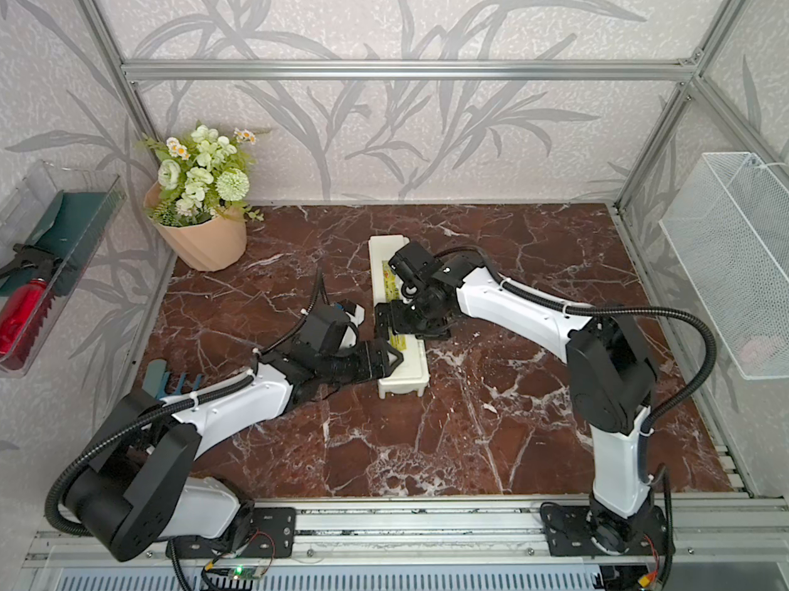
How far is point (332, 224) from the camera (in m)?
1.20
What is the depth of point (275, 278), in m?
1.09
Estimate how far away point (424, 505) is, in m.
0.79
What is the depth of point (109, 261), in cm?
96.2
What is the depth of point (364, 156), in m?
1.17
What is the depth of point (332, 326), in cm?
69.9
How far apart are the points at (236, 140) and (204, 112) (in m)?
0.22
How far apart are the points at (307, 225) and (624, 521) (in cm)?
88.4
